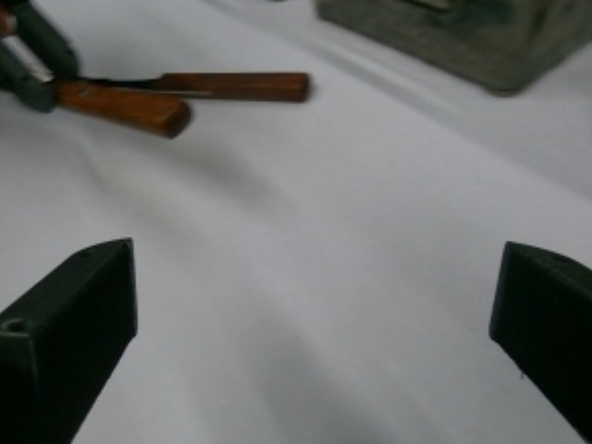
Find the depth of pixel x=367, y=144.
About 8.2 in from the camera.
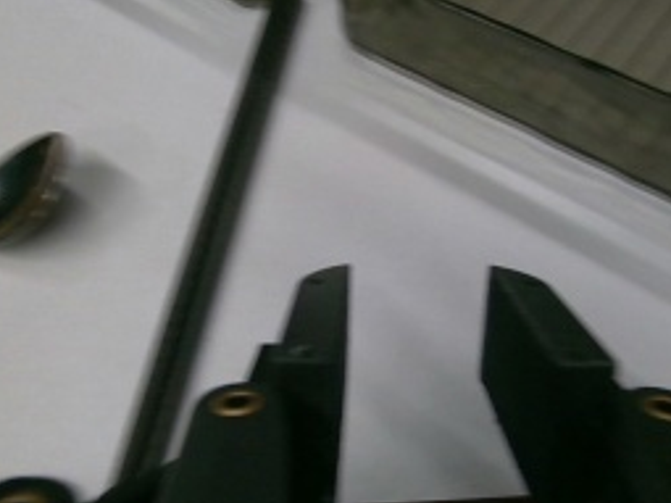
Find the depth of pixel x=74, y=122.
About 7.8 in from the camera.
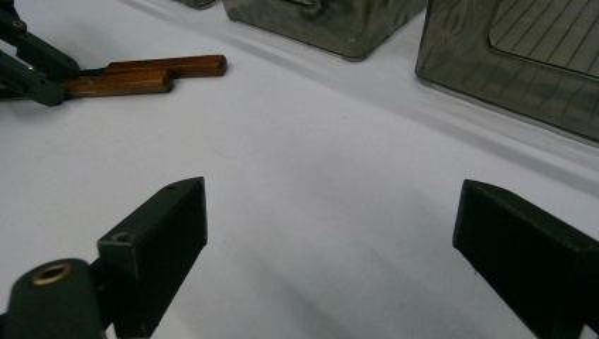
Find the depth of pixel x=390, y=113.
About 7.0 in from the camera.
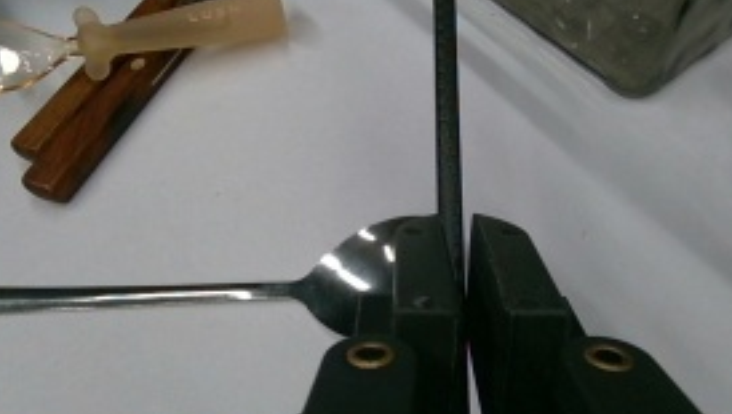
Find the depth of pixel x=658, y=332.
About 5.9 in from the camera.
